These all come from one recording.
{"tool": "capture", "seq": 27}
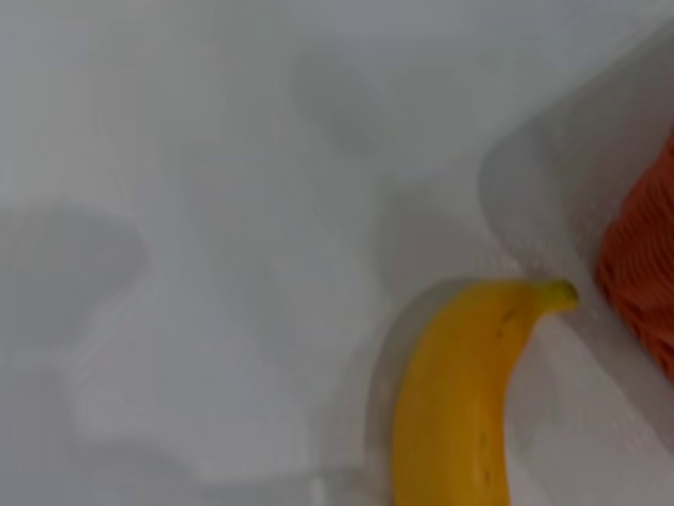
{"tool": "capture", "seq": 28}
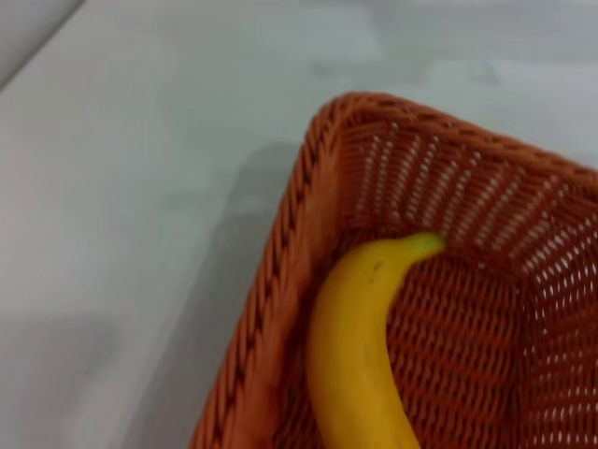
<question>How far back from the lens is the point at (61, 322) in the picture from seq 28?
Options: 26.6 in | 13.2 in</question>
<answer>13.2 in</answer>
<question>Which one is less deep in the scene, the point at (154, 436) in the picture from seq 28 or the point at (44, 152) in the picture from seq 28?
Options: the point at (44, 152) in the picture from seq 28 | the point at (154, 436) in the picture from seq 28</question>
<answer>the point at (154, 436) in the picture from seq 28</answer>
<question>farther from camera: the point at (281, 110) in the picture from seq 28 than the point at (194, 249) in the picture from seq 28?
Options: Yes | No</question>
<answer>Yes</answer>
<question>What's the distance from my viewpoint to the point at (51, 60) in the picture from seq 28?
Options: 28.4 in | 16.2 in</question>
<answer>16.2 in</answer>
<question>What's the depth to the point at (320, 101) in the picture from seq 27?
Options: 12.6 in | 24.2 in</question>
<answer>12.6 in</answer>
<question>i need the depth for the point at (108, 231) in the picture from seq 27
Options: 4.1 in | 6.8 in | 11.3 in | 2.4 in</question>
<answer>11.3 in</answer>
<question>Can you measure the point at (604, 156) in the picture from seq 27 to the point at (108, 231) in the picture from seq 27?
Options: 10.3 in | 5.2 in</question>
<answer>10.3 in</answer>
